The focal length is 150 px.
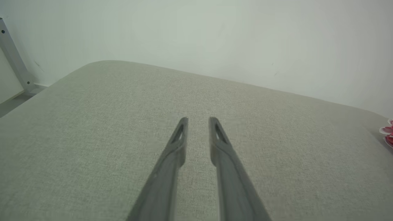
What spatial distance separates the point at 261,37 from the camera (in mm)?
515

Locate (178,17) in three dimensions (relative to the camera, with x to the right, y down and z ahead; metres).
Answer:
(-0.056, -0.296, 0.498)

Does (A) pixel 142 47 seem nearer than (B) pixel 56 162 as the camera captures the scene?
No

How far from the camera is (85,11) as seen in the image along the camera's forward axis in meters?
0.50

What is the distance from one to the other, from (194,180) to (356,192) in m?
0.24

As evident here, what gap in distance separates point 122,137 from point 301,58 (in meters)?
0.64

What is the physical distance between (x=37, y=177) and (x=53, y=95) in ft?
0.58

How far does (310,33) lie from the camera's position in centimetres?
49.8

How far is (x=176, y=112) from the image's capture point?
0.27 meters

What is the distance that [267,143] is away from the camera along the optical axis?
9.49 inches

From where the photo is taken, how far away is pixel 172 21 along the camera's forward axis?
19.90 inches

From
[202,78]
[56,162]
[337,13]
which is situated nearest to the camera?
[56,162]

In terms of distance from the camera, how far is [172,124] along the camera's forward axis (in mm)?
241

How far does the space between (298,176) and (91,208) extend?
10.26 inches

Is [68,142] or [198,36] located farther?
[198,36]

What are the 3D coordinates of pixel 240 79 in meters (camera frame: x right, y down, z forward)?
(0.183, -0.107, 0.611)

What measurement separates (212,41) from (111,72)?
350 mm

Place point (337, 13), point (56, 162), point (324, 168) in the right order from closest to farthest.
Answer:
point (56, 162) → point (324, 168) → point (337, 13)

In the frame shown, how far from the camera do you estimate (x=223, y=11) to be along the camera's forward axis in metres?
0.48

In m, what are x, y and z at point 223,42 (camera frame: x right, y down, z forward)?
(0.104, -0.226, 0.534)

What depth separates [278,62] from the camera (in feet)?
1.85

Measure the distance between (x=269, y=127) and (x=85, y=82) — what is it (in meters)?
0.38

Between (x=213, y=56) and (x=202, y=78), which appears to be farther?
(x=213, y=56)
